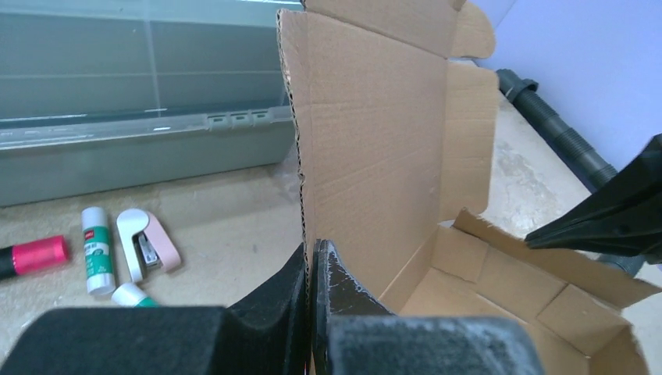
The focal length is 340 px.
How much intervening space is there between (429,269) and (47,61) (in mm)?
393

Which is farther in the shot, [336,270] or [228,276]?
[228,276]

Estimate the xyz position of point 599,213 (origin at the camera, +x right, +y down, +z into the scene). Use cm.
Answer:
(20.0, 1.9, 25.1)

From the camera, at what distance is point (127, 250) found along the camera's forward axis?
295 mm

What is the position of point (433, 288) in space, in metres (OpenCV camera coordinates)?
(0.111, 0.112, 0.377)

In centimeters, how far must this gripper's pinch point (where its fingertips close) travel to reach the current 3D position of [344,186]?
3.8

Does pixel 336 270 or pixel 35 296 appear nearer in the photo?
pixel 336 270

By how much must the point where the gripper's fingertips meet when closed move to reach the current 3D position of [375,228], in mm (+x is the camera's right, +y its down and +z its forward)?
(34, 1, 72)

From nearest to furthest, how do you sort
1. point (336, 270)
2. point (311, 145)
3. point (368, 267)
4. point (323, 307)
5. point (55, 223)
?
point (323, 307)
point (336, 270)
point (311, 145)
point (368, 267)
point (55, 223)

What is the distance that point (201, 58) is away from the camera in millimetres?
265

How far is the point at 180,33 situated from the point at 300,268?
8.49 inches

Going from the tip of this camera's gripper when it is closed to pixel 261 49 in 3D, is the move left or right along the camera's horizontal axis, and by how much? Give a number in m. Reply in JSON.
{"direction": "left", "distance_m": 0.054}

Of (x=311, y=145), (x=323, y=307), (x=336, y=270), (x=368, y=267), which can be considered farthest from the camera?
(x=368, y=267)

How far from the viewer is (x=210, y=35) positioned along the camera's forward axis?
25.4 centimetres

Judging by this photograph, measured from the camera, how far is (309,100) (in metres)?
0.14

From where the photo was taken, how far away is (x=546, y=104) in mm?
716

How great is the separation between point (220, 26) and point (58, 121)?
14.1 cm

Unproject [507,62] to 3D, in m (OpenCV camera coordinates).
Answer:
(0.410, -0.300, 0.796)

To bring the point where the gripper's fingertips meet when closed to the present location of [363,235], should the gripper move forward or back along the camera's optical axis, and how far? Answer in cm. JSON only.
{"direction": "forward", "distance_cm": 5.6}

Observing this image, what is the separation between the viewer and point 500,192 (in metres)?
0.55

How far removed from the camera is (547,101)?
0.73 m

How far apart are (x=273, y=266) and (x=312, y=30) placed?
0.27 meters

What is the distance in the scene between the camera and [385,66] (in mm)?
200

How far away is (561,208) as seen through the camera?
1.879ft

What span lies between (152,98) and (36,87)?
0.07 metres

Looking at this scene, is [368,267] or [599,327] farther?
[599,327]

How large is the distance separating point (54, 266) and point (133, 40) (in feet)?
0.69
